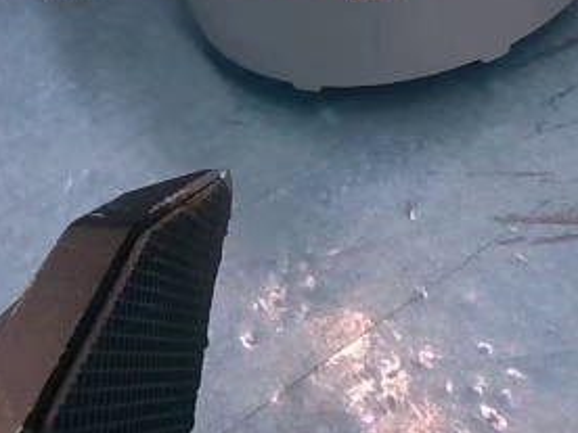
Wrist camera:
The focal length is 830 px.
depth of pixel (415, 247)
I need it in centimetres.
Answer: 14.0 centimetres
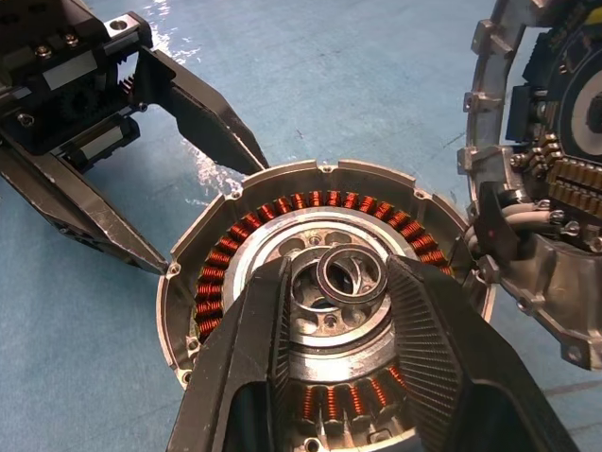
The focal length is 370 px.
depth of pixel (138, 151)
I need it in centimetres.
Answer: 20.5 centimetres
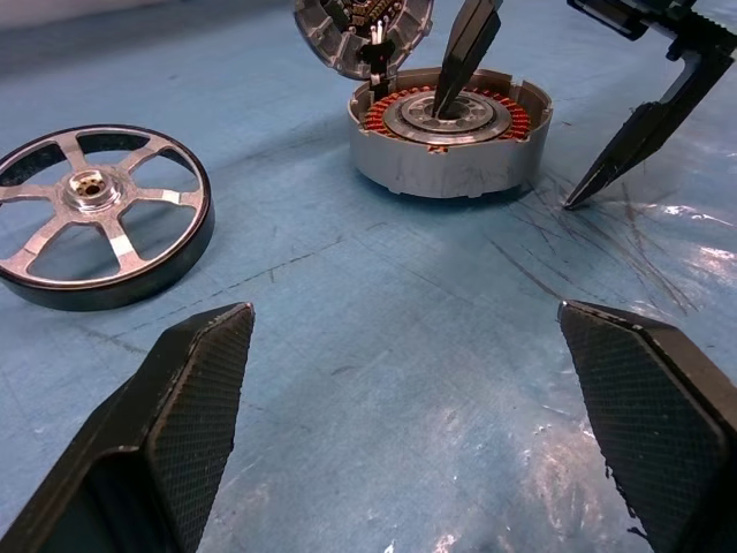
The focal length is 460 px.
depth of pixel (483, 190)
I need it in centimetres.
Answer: 20.0 centimetres
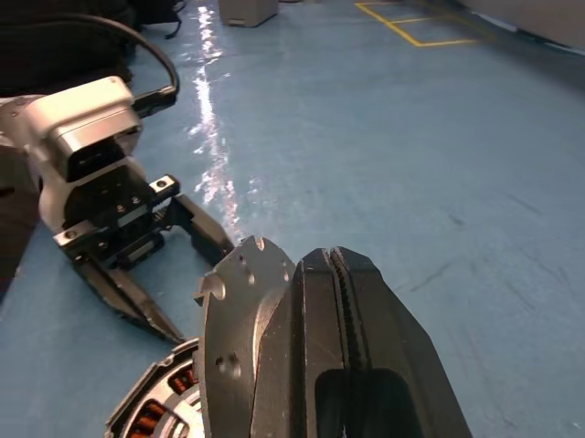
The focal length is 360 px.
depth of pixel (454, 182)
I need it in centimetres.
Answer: 29.9 centimetres
